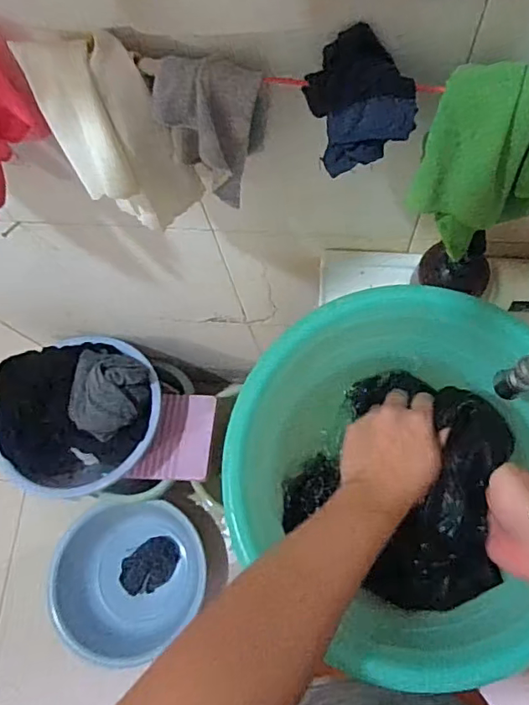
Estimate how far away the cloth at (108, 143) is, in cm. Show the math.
Opposite edges: (57, 36), (165, 229)
True size ≈ 17.9 cm
Apparent size = √((165 - 57)² + (229 - 36)²) = 221 px
Focal length ≈ 520 px
Depth = focal length × true size / apparent size = 520 × 17.9 / 221 = 42.1 cm
